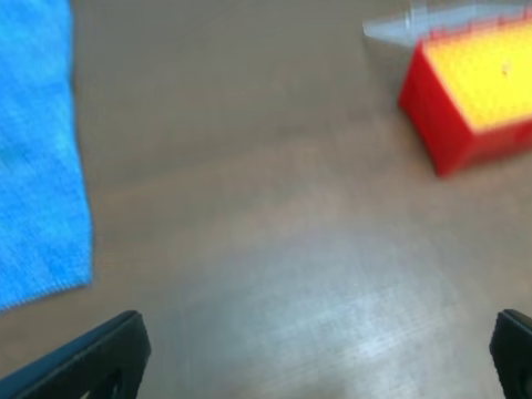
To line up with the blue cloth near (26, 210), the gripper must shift left.
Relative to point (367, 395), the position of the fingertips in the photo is higher.
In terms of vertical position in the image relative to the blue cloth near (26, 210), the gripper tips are further down.
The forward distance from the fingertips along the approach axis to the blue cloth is 13.3 cm.
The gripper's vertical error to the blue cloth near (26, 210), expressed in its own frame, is 4.1 cm down.
